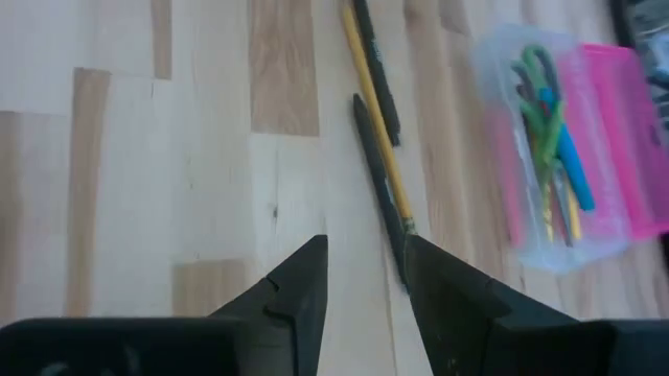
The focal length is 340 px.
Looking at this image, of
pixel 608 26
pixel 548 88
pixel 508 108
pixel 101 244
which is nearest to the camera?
pixel 101 244

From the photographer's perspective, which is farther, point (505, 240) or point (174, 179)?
point (505, 240)

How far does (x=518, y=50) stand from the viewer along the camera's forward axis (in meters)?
0.313

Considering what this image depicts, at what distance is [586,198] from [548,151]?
0.239 ft

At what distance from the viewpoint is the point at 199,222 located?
0.182m

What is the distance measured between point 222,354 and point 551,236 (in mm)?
355

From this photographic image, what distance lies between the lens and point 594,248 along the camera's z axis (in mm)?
313

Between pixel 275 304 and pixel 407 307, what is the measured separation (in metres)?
0.194

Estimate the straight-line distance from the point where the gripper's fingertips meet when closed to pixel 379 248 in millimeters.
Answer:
129

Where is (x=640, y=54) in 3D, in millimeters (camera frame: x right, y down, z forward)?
(429, -192, 475)

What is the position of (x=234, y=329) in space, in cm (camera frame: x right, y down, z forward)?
(-1.0, 1.4, 3.5)

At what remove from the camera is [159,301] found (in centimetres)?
16.7

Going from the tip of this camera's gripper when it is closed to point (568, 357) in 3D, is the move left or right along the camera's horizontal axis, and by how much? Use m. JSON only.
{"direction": "right", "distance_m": 0.018}

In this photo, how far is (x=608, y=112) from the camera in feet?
1.371

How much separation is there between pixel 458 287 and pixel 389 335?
175 millimetres

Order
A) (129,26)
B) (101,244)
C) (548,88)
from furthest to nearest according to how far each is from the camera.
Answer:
(548,88)
(129,26)
(101,244)

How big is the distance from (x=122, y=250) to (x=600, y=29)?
2.030 ft

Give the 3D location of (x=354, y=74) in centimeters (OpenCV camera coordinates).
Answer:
(1.4, -8.6, 25.0)

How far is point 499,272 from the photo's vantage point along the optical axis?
289mm

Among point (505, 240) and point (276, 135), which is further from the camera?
point (505, 240)

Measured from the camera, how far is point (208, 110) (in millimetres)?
195

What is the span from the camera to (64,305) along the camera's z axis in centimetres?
15.0

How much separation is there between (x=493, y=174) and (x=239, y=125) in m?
0.227

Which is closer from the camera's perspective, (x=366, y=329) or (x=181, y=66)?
(x=181, y=66)

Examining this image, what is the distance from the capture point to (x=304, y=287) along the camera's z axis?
70mm

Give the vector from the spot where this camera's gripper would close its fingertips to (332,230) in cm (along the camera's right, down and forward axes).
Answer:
(-1.2, 0.7, 11.1)

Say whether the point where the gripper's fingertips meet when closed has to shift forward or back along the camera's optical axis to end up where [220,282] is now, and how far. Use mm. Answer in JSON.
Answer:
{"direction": "forward", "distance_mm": 73}
